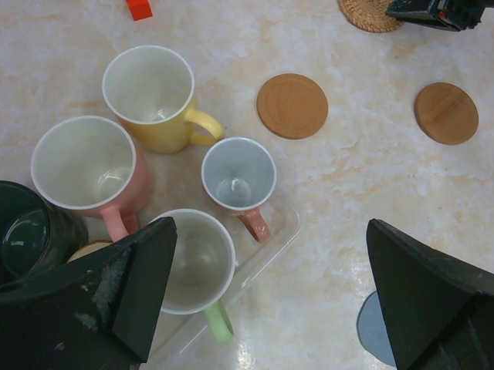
Would a small move of the gripper to the camera's left take it farther from the yellow cup near 148,81?
(A) yes (B) no
(B)
If a horizontal line swept up the image from its bottom edge, which would it touch first, the pink-handled cup near 91,179 or the yellow cup near 148,81?
(A) the yellow cup (B) the pink-handled cup
(B)
